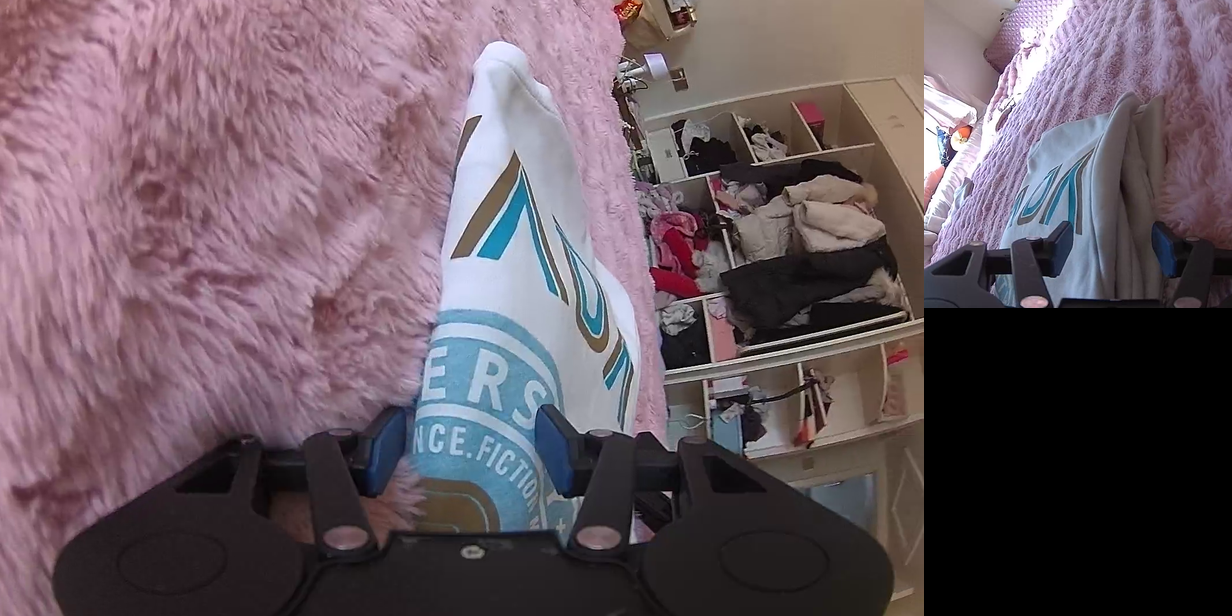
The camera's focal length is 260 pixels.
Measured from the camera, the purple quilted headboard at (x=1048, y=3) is 1.79 meters away.
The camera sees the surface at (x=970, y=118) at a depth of 1.89 meters.
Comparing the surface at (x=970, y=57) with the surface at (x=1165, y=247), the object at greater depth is the surface at (x=970, y=57).
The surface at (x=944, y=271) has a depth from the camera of 0.07 meters.
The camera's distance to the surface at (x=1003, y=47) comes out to 2.18 meters.
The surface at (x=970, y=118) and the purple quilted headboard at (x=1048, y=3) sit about 1.08 meters from each other.
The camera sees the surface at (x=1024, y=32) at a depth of 2.01 meters.
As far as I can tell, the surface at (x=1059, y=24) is 1.67 meters from the camera.
